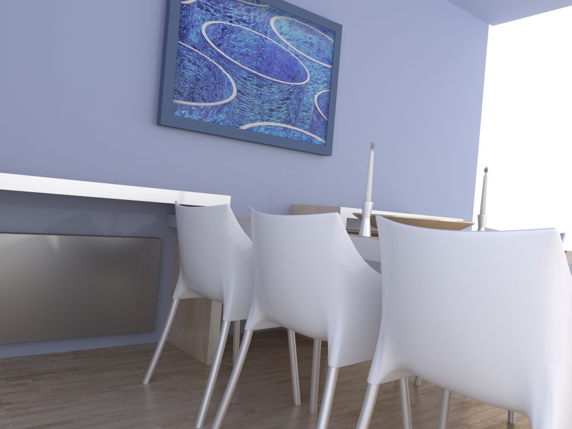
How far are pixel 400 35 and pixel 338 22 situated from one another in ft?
2.23

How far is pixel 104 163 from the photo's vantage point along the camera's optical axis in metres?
2.53

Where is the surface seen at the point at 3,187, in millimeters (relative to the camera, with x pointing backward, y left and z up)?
(-1857, 1061, 99)

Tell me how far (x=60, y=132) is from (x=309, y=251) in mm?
1605

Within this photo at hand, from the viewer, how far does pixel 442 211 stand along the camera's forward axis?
435 centimetres

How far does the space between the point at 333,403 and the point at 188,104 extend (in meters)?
1.71

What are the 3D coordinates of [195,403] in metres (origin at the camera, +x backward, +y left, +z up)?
(-1.95, 0.36, -0.75)

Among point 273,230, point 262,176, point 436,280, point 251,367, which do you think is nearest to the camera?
point 436,280

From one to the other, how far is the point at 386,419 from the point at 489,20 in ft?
13.0

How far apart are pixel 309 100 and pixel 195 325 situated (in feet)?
5.33

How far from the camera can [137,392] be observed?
202 cm

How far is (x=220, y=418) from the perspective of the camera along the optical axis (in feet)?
5.50

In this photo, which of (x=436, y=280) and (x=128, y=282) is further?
(x=128, y=282)

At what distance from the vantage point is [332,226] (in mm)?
1366

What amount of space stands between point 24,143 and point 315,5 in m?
2.06

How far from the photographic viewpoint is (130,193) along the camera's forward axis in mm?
2159

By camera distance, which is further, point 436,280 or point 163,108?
point 163,108

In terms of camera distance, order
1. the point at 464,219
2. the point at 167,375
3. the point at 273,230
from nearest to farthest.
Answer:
the point at 273,230, the point at 167,375, the point at 464,219

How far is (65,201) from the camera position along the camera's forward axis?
7.97 feet

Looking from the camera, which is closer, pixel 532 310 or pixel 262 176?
pixel 532 310

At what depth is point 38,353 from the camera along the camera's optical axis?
7.84 feet

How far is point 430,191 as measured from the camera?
4.23 m

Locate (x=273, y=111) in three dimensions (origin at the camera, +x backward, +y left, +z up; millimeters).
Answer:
(-3085, 78, 642)
